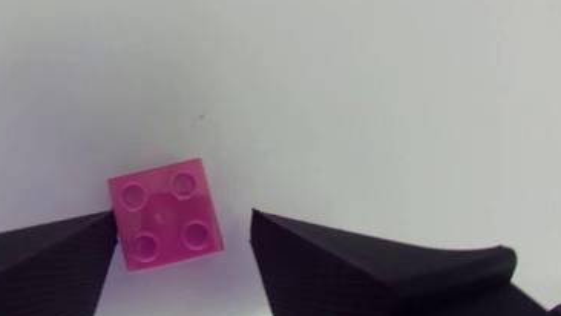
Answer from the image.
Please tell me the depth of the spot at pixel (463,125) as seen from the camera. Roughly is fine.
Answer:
17 cm.
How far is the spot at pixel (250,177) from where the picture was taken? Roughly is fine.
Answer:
14 cm.
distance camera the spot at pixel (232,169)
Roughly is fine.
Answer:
13 cm.
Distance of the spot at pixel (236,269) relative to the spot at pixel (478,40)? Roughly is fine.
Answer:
20 cm.
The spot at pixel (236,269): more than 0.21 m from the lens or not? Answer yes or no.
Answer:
No.
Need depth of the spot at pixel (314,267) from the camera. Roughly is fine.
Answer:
8 cm.
